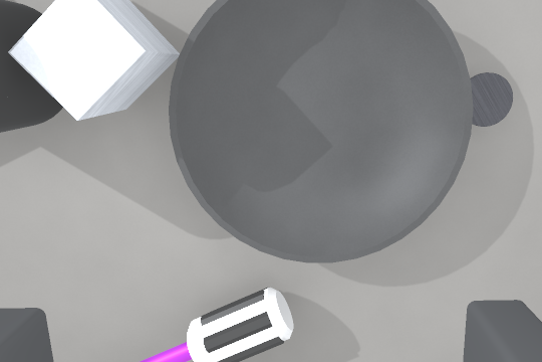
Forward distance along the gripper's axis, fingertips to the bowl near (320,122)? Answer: Around 12.9 cm to go.
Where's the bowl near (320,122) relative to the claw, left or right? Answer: Right for the bowl near (320,122).
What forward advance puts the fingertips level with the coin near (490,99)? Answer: Close to 13.1 cm.
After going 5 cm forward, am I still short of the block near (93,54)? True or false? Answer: true
